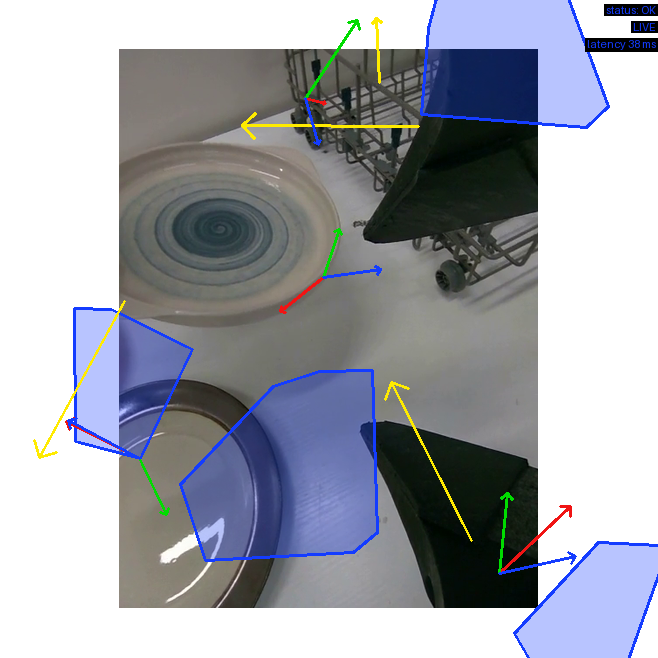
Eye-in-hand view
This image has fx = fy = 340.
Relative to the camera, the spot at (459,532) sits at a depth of 2.9 in.
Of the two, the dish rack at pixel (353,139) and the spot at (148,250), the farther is the dish rack at pixel (353,139).
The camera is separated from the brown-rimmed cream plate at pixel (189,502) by 11.4 in.
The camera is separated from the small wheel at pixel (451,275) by 13.9 in.
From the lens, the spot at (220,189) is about 11.3 in away.
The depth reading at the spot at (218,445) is 12.2 in.
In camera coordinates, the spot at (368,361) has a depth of 13.9 in.
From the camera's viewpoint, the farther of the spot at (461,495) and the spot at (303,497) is the spot at (303,497).
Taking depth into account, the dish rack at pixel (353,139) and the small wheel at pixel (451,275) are 8.1 in apart.
